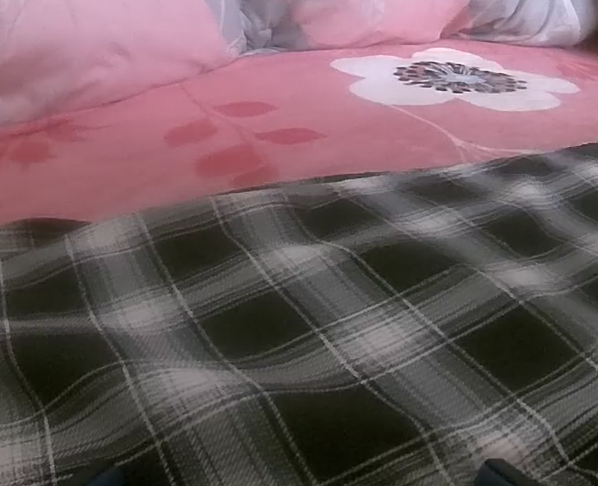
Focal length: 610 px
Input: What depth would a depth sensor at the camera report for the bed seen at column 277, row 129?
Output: 461mm
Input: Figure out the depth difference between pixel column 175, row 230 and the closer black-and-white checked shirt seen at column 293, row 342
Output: 65mm
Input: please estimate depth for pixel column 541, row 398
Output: 162mm
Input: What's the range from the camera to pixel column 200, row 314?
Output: 209mm
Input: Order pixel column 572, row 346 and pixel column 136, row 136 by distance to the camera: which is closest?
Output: Pixel column 572, row 346
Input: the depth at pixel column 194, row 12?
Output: 563mm
